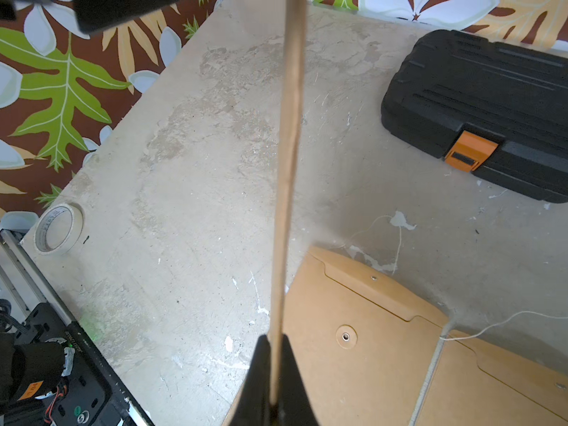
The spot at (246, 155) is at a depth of 0.41 m.
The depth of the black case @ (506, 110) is 0.29 m.
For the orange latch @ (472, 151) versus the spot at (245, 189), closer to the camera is the orange latch @ (472, 151).
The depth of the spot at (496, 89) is 0.30 m.
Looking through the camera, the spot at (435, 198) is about 0.34 m away.
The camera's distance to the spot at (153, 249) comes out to 0.38 m.
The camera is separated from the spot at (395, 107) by 0.33 m.
